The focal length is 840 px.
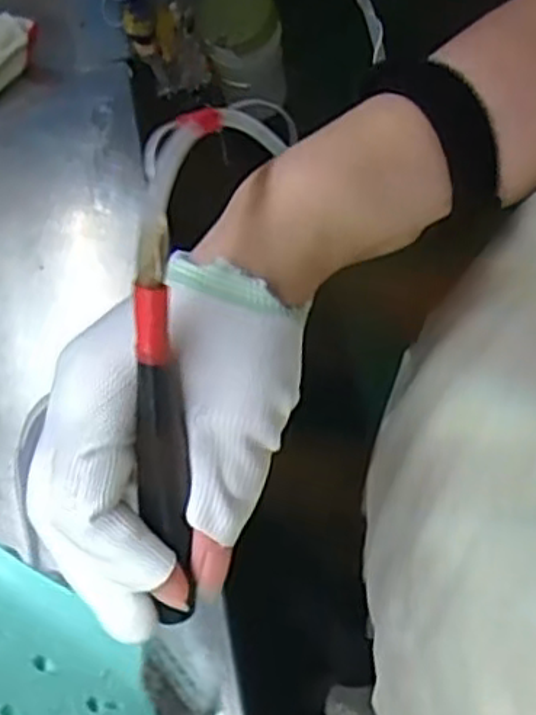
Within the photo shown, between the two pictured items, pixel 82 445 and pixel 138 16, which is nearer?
pixel 82 445

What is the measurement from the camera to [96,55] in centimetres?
69.5

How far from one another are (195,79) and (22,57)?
0.164m

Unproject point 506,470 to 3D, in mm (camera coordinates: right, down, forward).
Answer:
(70, 33, 247)

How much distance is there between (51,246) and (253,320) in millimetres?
420

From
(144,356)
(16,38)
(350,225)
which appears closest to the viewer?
(144,356)

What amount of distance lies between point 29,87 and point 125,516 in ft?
1.770

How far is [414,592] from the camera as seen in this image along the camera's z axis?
0.296 meters

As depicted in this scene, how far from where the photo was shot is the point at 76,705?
30.0cm

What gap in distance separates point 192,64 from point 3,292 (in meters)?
0.284

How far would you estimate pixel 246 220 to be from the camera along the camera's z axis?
281 millimetres

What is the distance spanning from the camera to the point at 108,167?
666 mm

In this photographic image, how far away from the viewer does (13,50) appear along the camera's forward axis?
2.120 ft

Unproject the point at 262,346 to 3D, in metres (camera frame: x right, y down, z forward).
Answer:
(-0.002, -0.004, 0.268)

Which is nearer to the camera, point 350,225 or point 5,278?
point 350,225

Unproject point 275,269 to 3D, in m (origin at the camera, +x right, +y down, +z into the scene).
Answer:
(0.003, -0.030, 0.280)

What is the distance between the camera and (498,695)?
0.769 feet

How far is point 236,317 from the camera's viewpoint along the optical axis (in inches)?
10.51

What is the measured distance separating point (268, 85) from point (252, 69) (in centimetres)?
3.2

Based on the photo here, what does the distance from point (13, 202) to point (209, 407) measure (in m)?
0.448

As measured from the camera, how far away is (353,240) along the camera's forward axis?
290mm

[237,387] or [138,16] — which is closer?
[237,387]

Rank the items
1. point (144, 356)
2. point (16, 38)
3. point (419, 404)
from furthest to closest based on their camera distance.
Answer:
point (16, 38)
point (419, 404)
point (144, 356)
